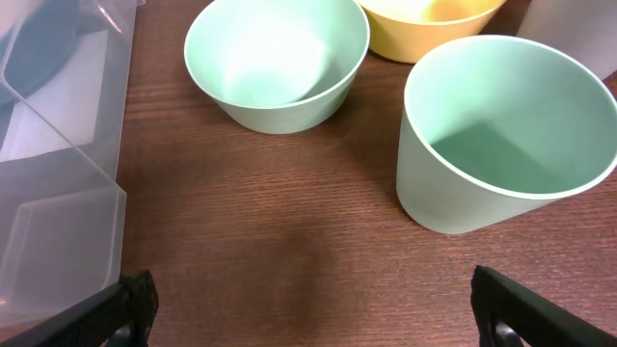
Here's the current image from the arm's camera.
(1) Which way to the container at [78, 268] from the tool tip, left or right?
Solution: Left.
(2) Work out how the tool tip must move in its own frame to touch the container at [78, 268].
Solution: Left 0.124 metres, down 0.046 metres and forward 0.059 metres.
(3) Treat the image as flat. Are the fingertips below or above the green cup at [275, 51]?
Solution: Below.
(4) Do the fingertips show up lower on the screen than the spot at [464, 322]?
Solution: No.
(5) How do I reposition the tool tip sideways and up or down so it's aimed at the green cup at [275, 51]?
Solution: Left 0.026 metres and up 0.055 metres.
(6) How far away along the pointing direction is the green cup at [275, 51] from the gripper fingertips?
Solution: 0.198 metres.
